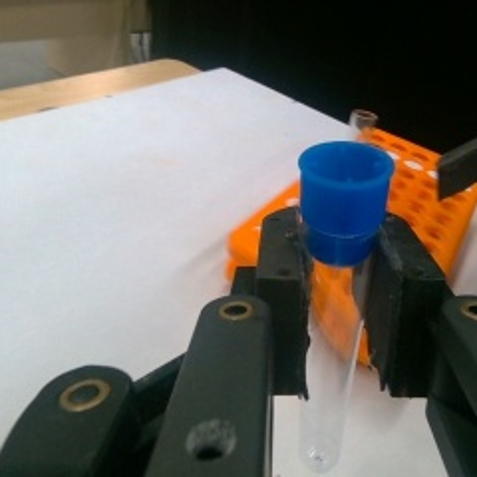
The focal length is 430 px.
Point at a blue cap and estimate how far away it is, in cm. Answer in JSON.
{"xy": [346, 167], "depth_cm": 9.4}
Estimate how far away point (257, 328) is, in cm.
6.9
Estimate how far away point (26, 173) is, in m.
0.34
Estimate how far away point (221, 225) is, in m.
0.34
